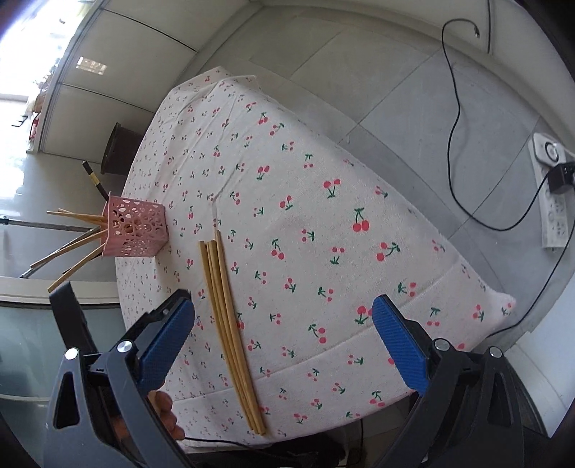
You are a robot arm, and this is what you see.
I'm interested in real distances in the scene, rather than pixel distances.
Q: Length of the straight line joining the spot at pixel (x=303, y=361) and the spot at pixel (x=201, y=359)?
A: 6.4 in
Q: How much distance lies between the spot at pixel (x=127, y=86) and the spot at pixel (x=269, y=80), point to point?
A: 30.7 in
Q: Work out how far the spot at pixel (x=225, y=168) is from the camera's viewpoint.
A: 9.5 in
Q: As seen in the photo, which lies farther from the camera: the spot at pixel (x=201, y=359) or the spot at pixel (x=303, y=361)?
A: The spot at pixel (x=201, y=359)
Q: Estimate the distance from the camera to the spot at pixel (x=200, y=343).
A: 9.9 in
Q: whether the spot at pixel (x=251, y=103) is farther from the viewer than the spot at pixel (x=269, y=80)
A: No
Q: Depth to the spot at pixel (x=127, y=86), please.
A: 27.3 in
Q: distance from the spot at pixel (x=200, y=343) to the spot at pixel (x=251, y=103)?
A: 12.2 in
